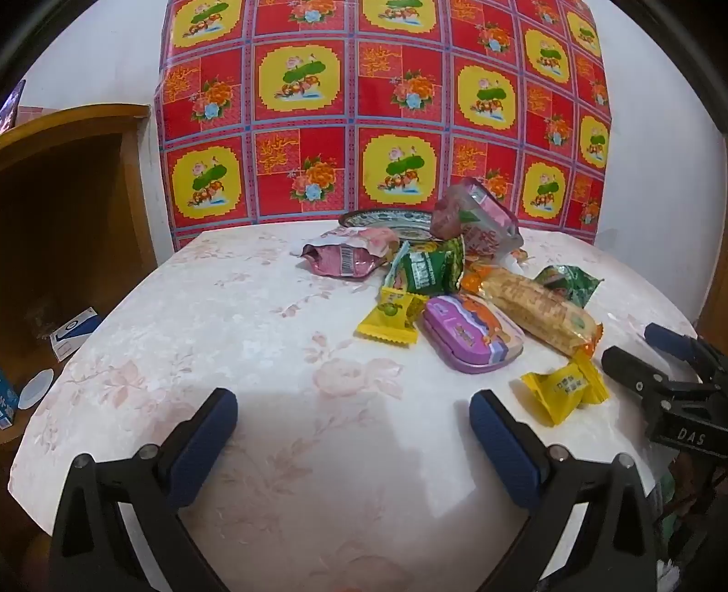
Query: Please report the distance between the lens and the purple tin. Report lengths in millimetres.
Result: 136 millimetres
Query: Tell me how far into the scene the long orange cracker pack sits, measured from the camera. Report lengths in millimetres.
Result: 150 millimetres
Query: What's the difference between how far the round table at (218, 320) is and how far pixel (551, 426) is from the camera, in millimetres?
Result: 69 millimetres
